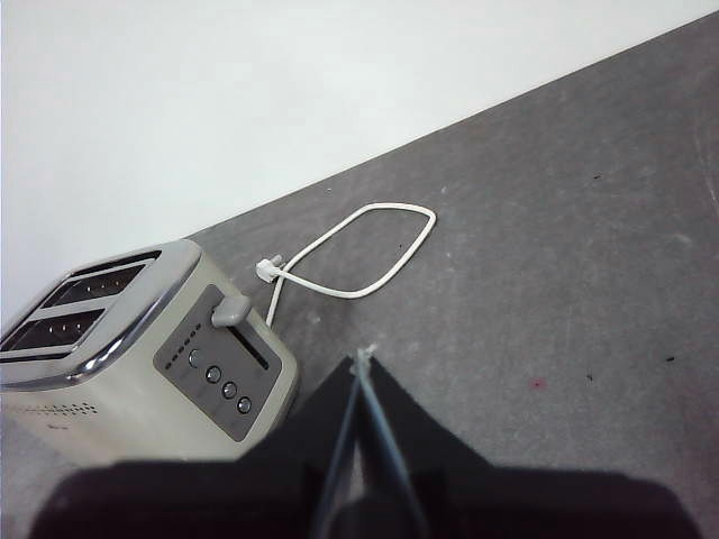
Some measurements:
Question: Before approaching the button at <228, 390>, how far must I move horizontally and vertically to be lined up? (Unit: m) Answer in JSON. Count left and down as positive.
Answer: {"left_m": 0.111, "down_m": 0.166}

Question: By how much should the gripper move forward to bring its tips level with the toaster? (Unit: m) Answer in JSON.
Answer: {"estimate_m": 0.191}

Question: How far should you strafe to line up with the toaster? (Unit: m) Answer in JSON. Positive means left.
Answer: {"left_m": 0.157}

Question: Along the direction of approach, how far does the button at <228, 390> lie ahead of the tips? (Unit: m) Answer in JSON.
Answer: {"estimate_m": 0.228}

